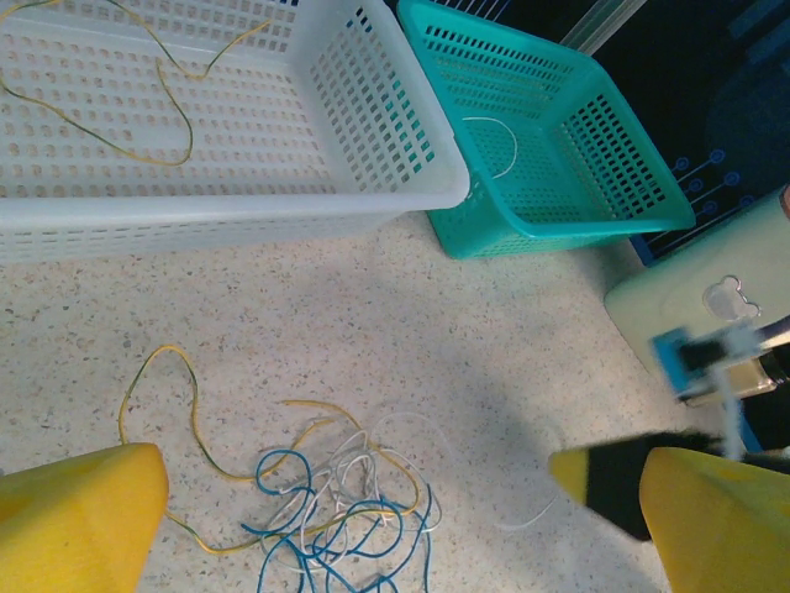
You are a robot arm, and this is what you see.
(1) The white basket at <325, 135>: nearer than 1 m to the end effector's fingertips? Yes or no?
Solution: yes
